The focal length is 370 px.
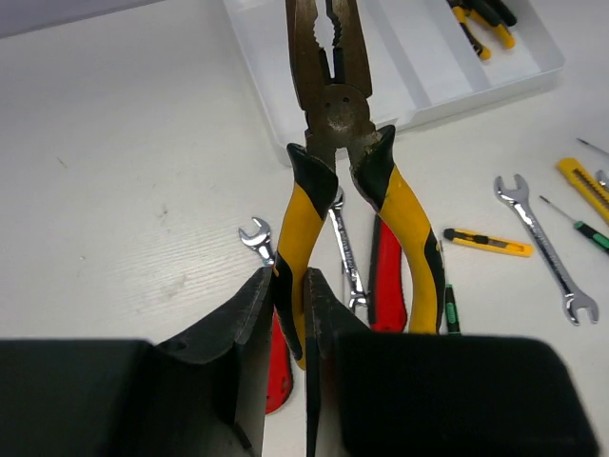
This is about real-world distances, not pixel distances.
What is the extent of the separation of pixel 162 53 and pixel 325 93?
0.426 meters

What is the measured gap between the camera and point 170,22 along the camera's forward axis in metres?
0.467

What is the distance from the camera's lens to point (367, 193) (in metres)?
0.121

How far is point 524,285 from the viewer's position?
397 millimetres

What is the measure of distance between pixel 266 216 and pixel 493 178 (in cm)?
26.5

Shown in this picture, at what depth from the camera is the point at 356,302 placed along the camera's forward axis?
38.3cm

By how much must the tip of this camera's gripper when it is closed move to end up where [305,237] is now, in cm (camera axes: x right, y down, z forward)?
(0.7, -1.6, -2.4)

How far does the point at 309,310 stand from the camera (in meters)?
0.099

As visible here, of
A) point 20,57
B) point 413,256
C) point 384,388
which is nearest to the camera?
point 384,388

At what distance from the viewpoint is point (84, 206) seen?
0.401 meters

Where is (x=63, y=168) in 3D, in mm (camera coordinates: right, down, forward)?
(-265, -73, 411)

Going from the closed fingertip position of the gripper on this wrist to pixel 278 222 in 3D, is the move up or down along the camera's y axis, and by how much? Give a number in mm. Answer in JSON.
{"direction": "up", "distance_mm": 30}

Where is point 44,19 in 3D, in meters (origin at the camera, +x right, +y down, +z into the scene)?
(-0.322, -0.270, 0.462)

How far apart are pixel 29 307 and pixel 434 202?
44.2 centimetres

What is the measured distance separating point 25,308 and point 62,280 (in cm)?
4.4

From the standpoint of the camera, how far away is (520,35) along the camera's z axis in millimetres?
481

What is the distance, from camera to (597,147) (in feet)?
1.457

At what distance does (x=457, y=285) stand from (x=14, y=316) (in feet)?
1.495

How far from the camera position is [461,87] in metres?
0.454

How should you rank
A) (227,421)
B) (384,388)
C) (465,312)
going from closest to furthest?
(384,388), (227,421), (465,312)

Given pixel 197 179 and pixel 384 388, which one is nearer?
pixel 384 388

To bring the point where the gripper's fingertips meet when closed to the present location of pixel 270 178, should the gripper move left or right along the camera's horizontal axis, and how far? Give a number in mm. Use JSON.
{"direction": "left", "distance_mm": 28}

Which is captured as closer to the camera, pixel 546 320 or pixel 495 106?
pixel 546 320

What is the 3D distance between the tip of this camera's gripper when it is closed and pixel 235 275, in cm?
24.8

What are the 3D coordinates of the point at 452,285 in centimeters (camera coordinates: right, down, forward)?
(16.1, 5.4, 39.3)

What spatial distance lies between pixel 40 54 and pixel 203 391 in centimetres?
55.4

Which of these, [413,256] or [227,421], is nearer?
[227,421]
